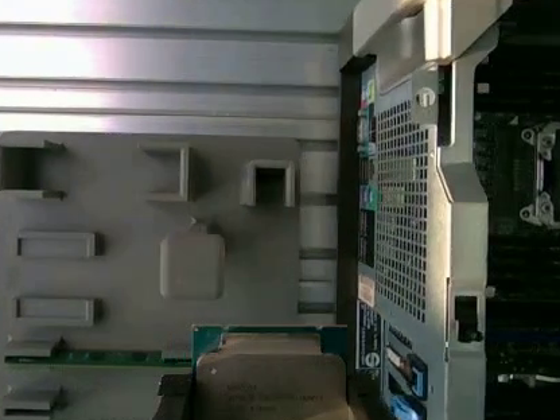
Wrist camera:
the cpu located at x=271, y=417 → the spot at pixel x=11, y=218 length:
11.4 inches
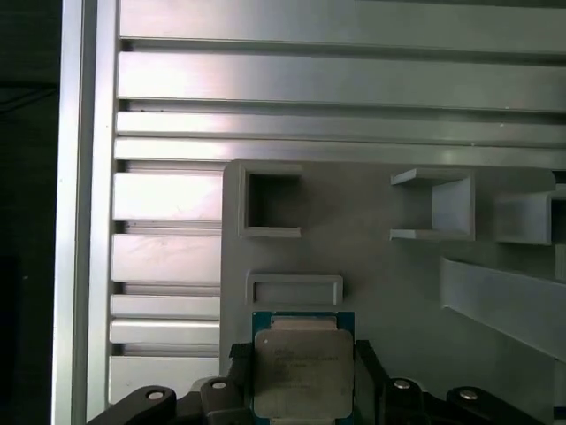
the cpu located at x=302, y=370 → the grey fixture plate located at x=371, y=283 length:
3.7 inches
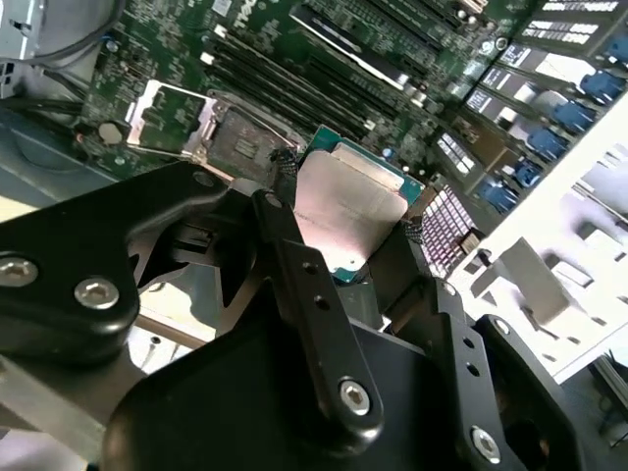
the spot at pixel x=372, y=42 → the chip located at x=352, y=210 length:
8.9 inches
